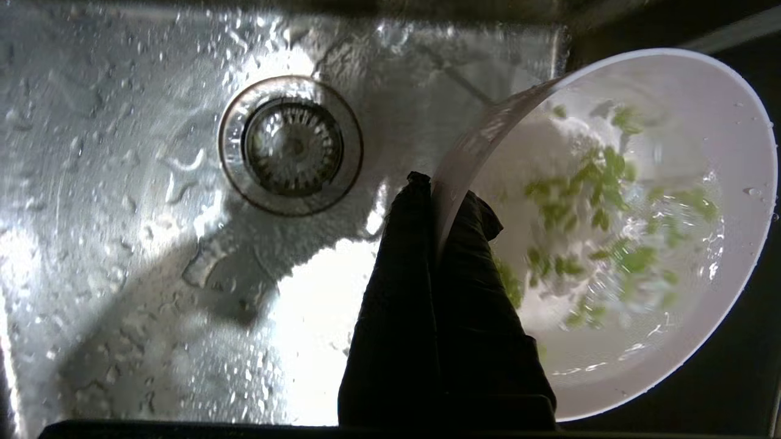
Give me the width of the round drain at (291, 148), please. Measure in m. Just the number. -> 0.113
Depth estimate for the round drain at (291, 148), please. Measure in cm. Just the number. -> 33.1
